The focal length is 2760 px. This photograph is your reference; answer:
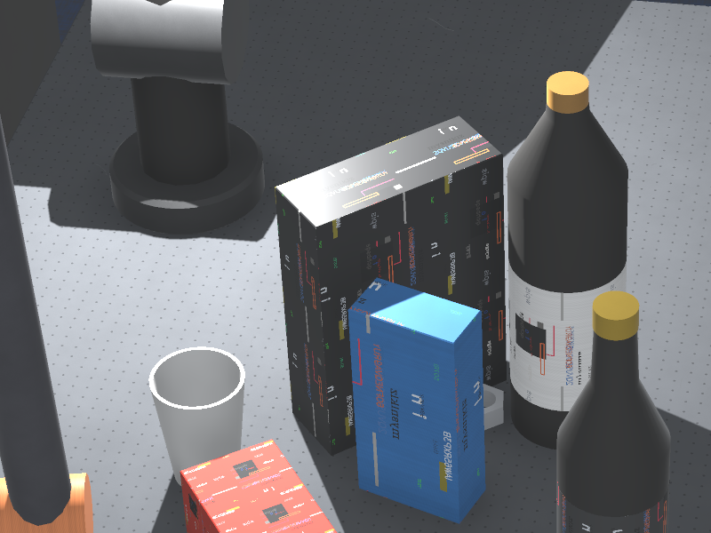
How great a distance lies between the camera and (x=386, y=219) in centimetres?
202.1

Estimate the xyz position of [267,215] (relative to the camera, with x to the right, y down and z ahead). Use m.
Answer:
(-0.075, -0.044, 2.371)

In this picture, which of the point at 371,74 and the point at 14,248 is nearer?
the point at 14,248

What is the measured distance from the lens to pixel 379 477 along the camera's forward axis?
2075 mm

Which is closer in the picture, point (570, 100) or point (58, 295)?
point (570, 100)

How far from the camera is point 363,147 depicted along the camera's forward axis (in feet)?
8.017

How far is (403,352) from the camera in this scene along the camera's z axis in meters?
1.983

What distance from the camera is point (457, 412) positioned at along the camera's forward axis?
199.2 centimetres

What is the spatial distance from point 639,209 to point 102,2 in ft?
1.604

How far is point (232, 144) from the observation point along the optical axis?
2396mm

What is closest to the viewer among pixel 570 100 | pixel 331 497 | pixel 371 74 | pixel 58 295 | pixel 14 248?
pixel 14 248

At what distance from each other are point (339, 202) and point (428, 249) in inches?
3.55

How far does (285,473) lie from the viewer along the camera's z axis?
79.32 inches

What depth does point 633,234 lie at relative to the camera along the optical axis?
232.7 cm

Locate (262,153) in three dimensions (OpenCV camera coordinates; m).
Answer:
(-0.082, -0.100, 2.443)

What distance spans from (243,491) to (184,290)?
1.091 ft

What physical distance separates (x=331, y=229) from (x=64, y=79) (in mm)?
624
